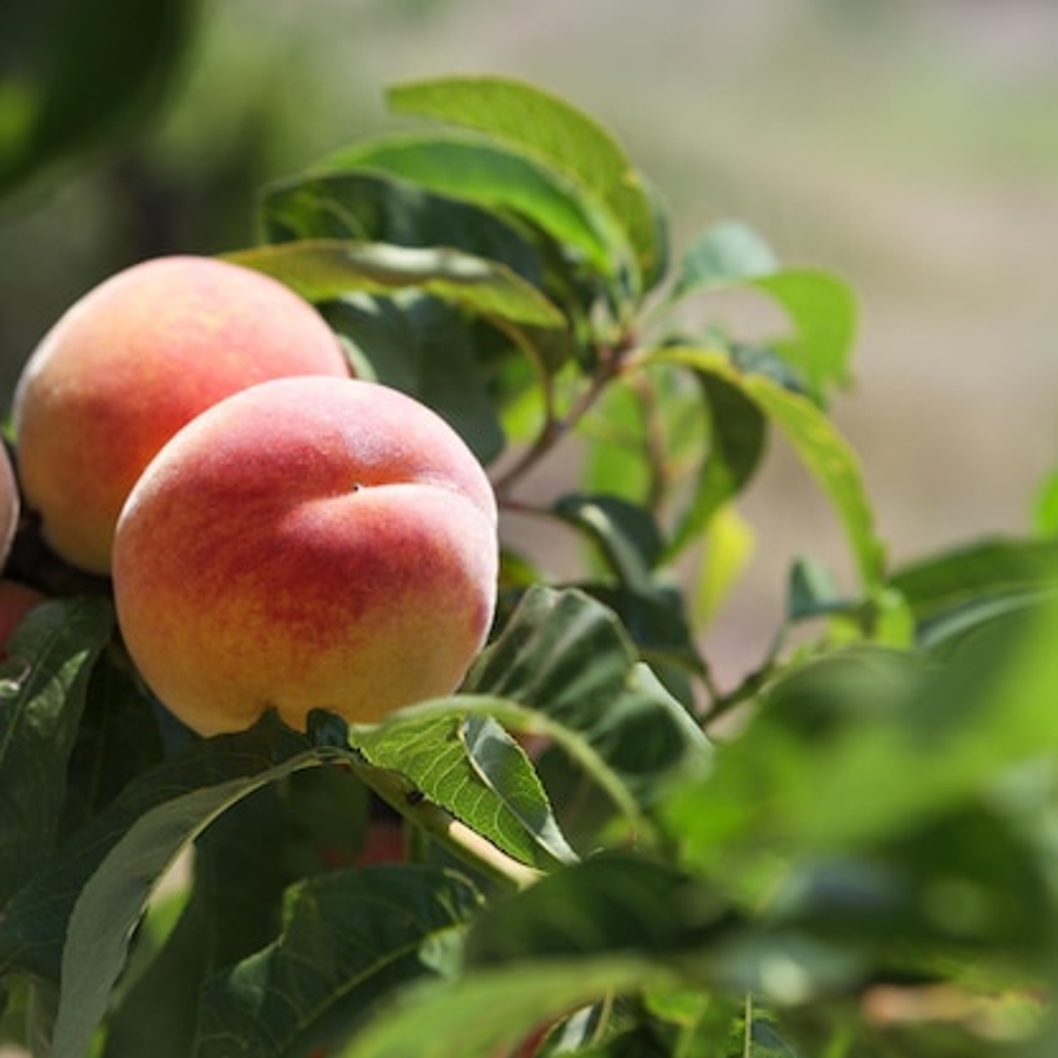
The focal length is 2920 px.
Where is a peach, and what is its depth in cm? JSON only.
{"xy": [305, 556], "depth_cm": 50.6}
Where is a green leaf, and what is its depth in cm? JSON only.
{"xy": [399, 272], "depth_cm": 58.9}
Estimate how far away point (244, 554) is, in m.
0.508
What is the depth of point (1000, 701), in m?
0.357
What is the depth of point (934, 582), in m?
0.646
